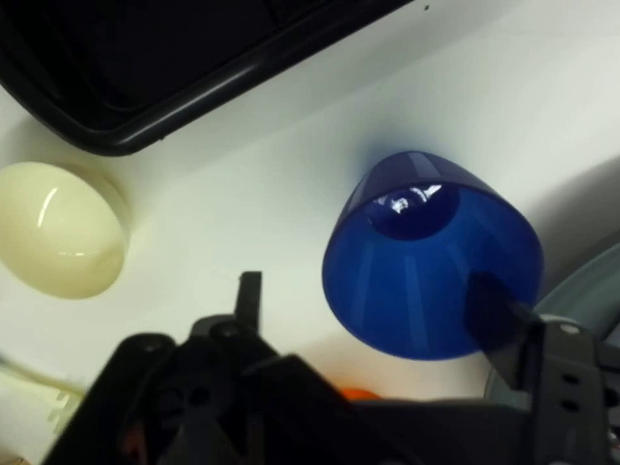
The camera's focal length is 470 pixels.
Compute the depth of the blue cup seen at 394,298 in camera coordinates.
(A) 5.1 in
(B) 14.3 in
(C) 8.6 in
(D) 3.1 in

C

The surface at 154,106 — depth?
(A) 2.7 in
(B) 4.8 in
(C) 8.6 in
(D) 1.5 in

C

Could you estimate how far the surface at 40,67 is from the camera?
(A) 15.9 in
(B) 8.5 in

B

